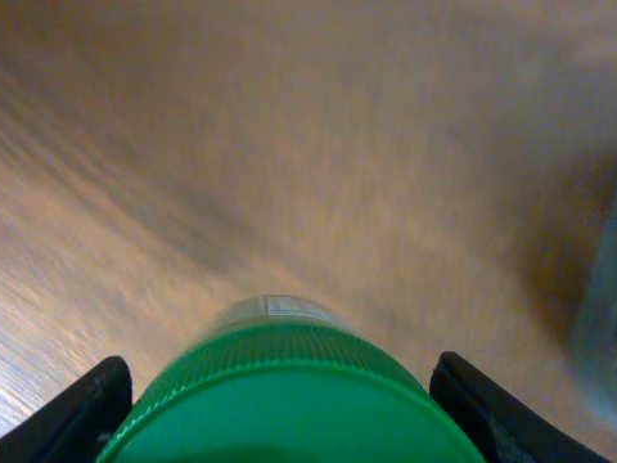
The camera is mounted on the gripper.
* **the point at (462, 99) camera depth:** 289 mm.
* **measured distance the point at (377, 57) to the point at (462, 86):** 62 mm.
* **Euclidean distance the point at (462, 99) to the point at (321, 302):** 171 mm.
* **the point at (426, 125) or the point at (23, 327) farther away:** The point at (426, 125).
